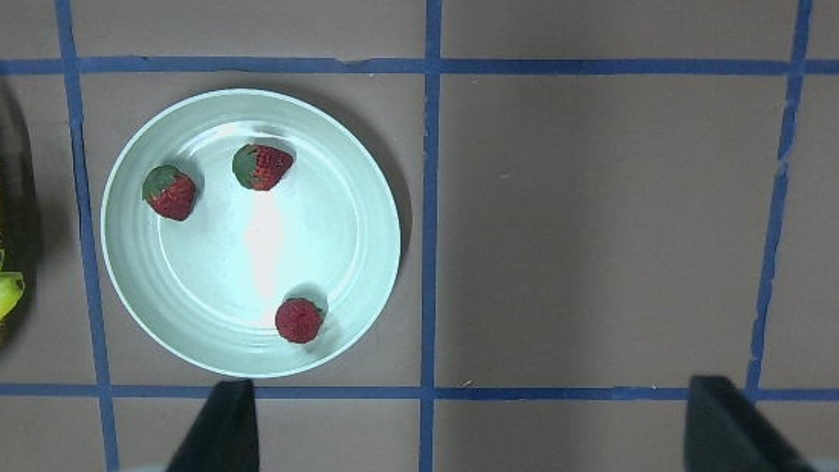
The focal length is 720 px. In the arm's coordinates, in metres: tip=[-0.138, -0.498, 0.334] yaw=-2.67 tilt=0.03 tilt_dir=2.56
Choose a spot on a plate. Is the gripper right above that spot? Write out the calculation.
Plate: pixel (210, 283)
Going straight down, the gripper lands at: (440, 164)
Offset right in the picture ~ -0.161 m
Offset up in the picture ~ -0.078 m
Picture right, in the arm's axes = (cos(yaw), sin(yaw)) = (cos(-2.67), sin(-2.67)) = (-0.891, -0.454)
Picture up, in the arm's axes = (-sin(yaw), cos(yaw)) = (0.454, -0.891)
Move = offset right * picture right + offset up * picture up = -0.161 * (-0.891, -0.454) + (-0.078) * (0.454, -0.891) = (0.108, 0.143) m
Target = tip + move = (-0.138, -0.498) + (0.108, 0.143) = (-0.030, -0.355) m
Length of the move = sqrt(0.108**2 + 0.143**2) = 0.179 m
Lined up (within 0.02 m)? 0.179 >= 0.02, so no
